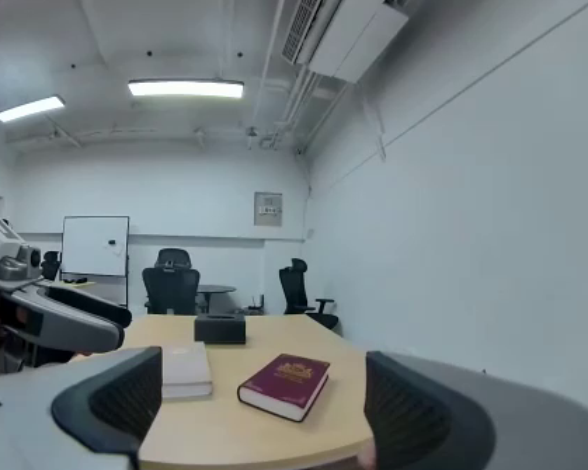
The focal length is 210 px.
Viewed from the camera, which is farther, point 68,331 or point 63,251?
point 63,251

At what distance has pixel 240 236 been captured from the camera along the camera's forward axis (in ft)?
10.259

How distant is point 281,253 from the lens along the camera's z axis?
3.318 m

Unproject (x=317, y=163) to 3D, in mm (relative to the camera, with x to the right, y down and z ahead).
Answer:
(378, -1094, 3201)

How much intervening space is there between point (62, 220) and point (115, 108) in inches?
79.19

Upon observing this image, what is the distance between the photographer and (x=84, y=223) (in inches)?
87.71

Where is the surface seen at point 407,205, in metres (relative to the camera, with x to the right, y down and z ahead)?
(0.888, -0.234, 1.592)

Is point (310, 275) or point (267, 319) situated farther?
point (310, 275)

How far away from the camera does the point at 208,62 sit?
6.397 ft

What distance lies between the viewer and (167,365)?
0.431 m

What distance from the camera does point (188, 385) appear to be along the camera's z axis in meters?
0.375

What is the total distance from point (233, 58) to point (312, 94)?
101.6 centimetres

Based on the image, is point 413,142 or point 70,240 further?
point 70,240

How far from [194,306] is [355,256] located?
1.684 metres

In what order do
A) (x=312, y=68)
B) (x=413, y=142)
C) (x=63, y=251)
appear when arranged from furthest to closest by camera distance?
1. (x=63, y=251)
2. (x=312, y=68)
3. (x=413, y=142)

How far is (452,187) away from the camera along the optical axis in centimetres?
120.6

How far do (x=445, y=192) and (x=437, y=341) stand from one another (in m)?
0.957

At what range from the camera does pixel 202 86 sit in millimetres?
1719

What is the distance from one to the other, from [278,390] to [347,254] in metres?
2.086

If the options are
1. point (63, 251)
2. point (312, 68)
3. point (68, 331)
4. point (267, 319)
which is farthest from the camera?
point (63, 251)

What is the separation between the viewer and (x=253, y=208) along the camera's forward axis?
10.622 feet

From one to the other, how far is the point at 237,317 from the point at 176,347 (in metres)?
0.277

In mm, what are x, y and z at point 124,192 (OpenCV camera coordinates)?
(-2593, -706, 2618)
